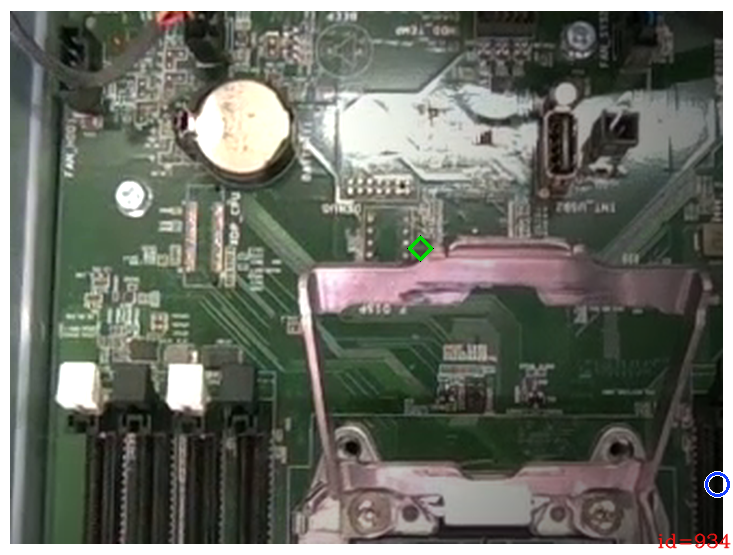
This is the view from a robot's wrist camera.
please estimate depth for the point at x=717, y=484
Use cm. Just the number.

16.8

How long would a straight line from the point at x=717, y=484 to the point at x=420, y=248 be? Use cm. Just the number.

7.9

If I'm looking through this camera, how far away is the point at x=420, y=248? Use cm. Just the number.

18.3

